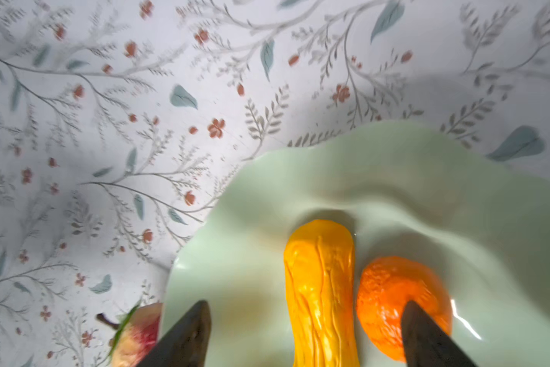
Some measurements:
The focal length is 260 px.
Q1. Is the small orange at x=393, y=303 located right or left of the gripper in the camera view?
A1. right

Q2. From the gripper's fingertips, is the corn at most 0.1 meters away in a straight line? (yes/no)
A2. yes

